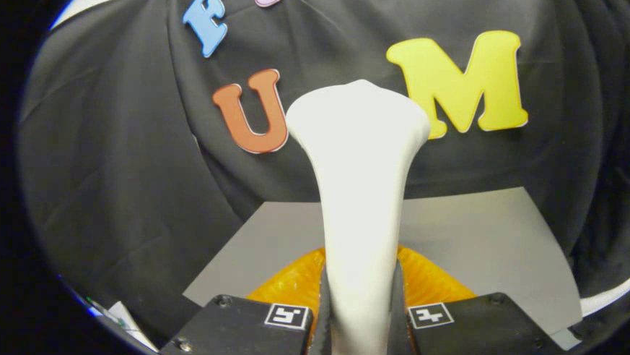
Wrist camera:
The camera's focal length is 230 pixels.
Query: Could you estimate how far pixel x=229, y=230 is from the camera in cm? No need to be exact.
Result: Roughly 98 cm
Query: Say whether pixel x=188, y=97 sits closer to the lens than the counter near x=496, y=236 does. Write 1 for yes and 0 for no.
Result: 0
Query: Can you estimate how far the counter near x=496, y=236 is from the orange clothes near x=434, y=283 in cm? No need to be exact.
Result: Roughly 24 cm
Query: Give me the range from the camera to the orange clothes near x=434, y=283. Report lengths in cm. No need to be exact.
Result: Roughly 9 cm
